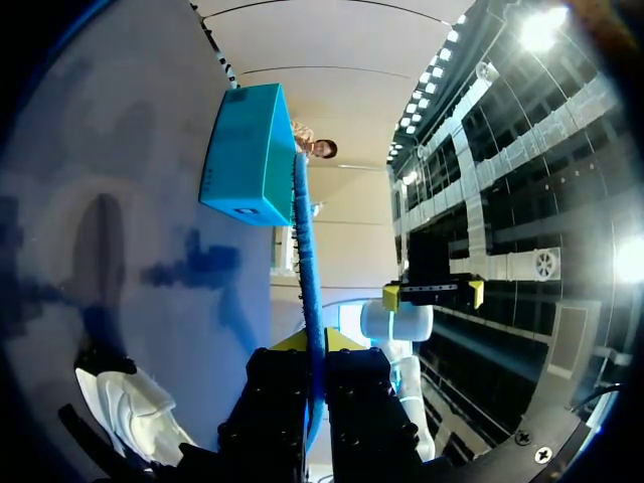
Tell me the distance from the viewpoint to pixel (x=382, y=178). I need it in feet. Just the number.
9.0
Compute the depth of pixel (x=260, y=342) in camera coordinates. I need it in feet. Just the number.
2.7
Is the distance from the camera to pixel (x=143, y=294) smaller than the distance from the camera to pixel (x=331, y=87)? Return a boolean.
True
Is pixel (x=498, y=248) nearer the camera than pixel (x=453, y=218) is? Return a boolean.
True
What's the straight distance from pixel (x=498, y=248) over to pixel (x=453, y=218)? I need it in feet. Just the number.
5.0
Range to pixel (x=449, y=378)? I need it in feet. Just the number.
12.1
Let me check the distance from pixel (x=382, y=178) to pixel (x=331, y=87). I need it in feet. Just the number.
4.8
